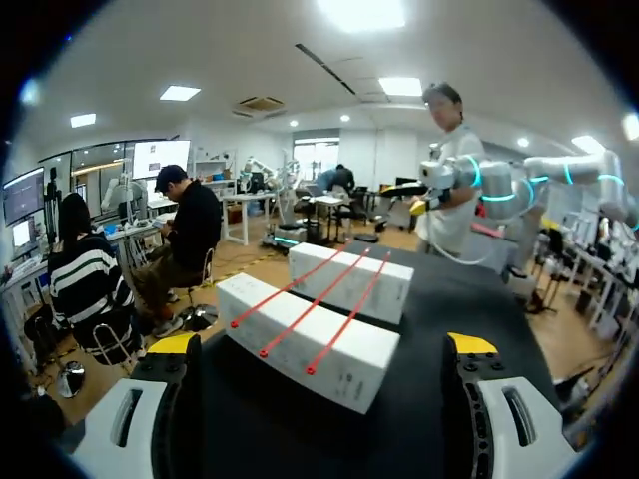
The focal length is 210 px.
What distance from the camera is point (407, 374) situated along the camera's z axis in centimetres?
27.9

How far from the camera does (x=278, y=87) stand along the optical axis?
2.654 m

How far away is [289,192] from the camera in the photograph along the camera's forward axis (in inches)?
118.45

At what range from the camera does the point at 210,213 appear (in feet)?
3.816

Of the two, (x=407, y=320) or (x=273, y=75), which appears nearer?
(x=407, y=320)

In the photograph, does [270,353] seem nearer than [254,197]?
Yes

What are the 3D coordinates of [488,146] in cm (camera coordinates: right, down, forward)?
(379.7, -232.8, 336.1)

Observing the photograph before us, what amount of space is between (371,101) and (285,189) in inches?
92.97

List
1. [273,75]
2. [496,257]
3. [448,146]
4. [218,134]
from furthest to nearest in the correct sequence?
1. [218,134]
2. [273,75]
3. [496,257]
4. [448,146]

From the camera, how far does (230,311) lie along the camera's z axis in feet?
0.997

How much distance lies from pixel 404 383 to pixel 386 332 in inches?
4.92

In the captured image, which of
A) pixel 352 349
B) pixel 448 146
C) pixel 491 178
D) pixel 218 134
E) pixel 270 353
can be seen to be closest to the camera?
pixel 352 349

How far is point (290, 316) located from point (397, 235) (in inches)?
164.81

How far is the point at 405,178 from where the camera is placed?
4188mm

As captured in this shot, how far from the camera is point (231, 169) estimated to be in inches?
179.44

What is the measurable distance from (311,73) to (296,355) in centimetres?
325.7

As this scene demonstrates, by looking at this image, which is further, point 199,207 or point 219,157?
point 219,157

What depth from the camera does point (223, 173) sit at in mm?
4335

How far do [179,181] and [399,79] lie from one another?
290.8cm

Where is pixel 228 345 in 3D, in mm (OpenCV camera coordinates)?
(-170, 175, 318)

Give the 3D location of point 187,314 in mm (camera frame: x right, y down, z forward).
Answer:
(-1098, 546, 1377)

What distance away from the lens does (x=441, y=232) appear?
93.1 centimetres

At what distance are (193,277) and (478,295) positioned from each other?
59.68 inches
